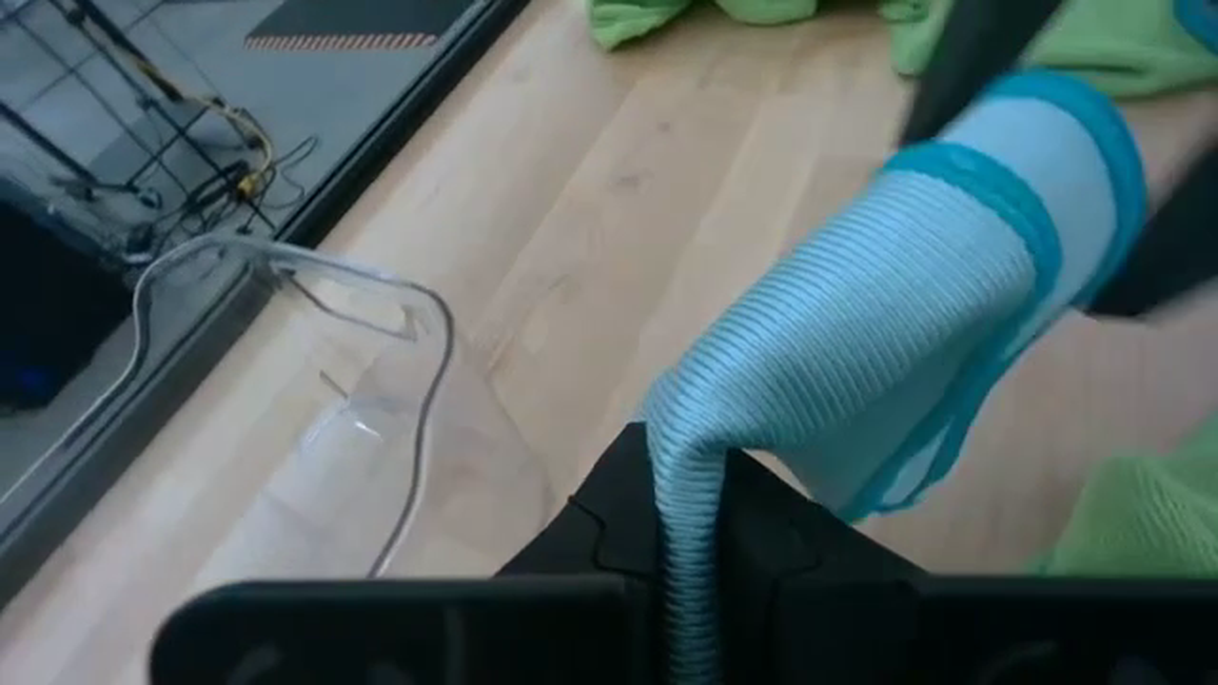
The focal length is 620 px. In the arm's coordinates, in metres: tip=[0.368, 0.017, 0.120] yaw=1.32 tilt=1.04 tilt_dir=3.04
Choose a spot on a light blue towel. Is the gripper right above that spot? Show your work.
Light blue towel: at (840, 373)
Going straight down, the gripper lands at: (670, 455)
Gap right in the picture: about 0.028 m
Gap up in the picture: about -0.004 m
Picture right, in the arm's axes = (cos(yaw), sin(yaw)) = (cos(1.32), sin(1.32)) = (0.248, 0.969)
Picture up, in the arm's axes = (-sin(yaw), cos(yaw)) = (-0.969, 0.248)
Move = gap right * picture right + gap up * picture up = 0.028 * (0.248, 0.969) + (-0.004) * (-0.969, 0.248) = (0.011, 0.026) m
New position = tip + move = (0.368, 0.017) + (0.011, 0.026) = (0.379, 0.043) m
Distance to move = sqrt(0.011^2 + 0.026^2) = 0.028 m
Lined up (within 0.02 m)? 0.028 >= 0.02, so no
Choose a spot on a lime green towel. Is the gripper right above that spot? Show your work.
Lime green towel: at (1118, 40)
Going straight down, the gripper lands at: (670, 455)
Gap right in the picture: about 0.210 m
Gap up in the picture: about 0.239 m
Picture right, in the arm's axes = (cos(yaw), sin(yaw)) = (cos(1.32), sin(1.32)) = (0.248, 0.969)
Picture up, in the arm's axes = (-sin(yaw), cos(yaw)) = (-0.969, 0.248)
Move = gap right * picture right + gap up * picture up = 0.210 * (0.248, 0.969) + 0.239 * (-0.969, 0.248) = (-0.180, 0.263) m
New position = tip + move = (0.368, 0.017) + (-0.180, 0.263) = (0.188, 0.280) m
Distance to move = sqrt((-0.180)^2 + 0.263^2) = 0.319 m
Lined up (within 0.02 m)? 0.319 >= 0.02, so no
